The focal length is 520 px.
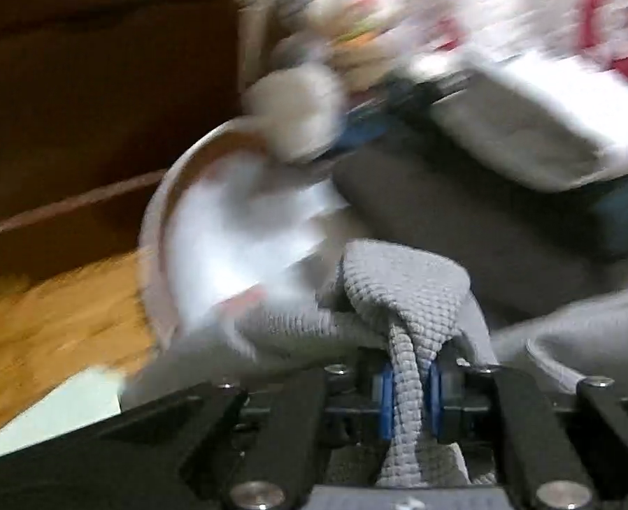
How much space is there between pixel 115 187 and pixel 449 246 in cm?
35.3

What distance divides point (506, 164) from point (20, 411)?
457 millimetres

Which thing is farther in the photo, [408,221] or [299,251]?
[299,251]

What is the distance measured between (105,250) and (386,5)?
0.50 m

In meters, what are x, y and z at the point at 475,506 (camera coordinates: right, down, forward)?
(0.020, 0.033, 0.060)

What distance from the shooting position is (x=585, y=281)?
0.34m

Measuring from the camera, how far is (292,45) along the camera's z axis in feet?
2.28

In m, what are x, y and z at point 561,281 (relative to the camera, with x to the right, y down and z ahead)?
(0.177, 0.021, 0.343)

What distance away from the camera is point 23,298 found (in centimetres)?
49.9

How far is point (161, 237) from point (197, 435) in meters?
0.44

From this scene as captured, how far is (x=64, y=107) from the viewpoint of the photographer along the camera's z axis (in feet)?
1.46

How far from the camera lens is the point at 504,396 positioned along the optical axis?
8.7 cm

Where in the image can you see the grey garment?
[409, 295]

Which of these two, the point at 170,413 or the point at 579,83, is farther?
the point at 579,83

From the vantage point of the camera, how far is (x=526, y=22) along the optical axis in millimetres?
661

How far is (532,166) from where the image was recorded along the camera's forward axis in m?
0.35

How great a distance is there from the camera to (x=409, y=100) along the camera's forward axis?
0.44m

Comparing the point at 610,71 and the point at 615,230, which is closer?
the point at 615,230
